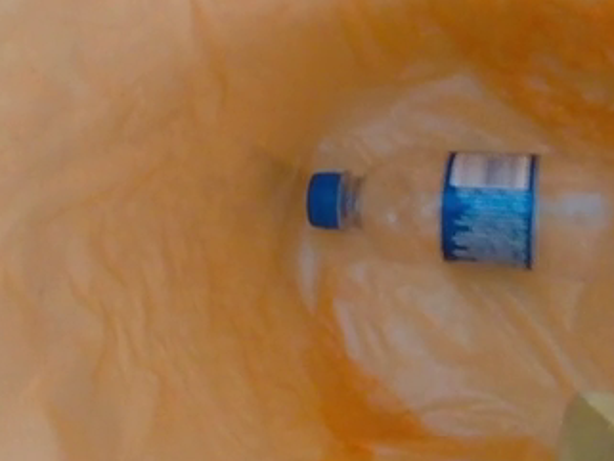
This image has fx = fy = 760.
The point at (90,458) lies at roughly 19.8 cm from the camera.
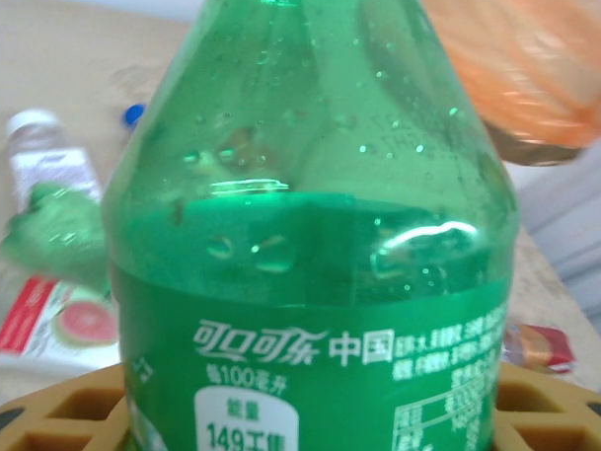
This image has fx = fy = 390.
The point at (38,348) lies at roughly 24.3 cm from the camera.
